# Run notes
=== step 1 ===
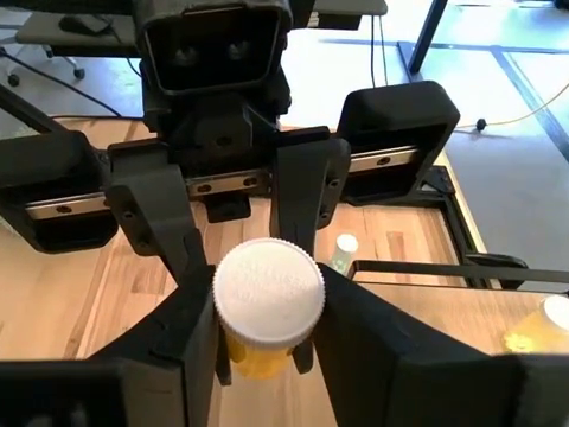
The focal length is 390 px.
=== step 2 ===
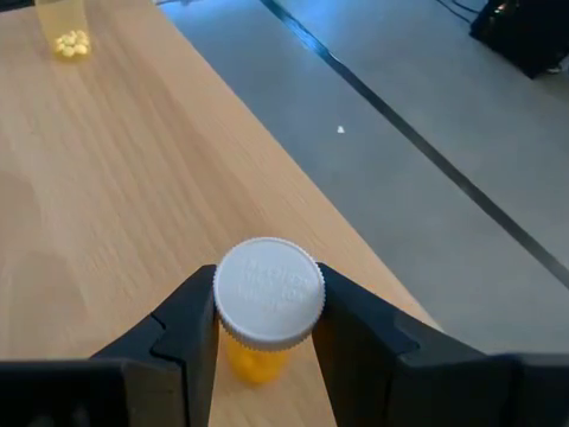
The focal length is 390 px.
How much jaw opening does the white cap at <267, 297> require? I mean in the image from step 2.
26 mm

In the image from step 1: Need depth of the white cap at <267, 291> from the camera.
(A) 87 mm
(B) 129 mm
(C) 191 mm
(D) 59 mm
A

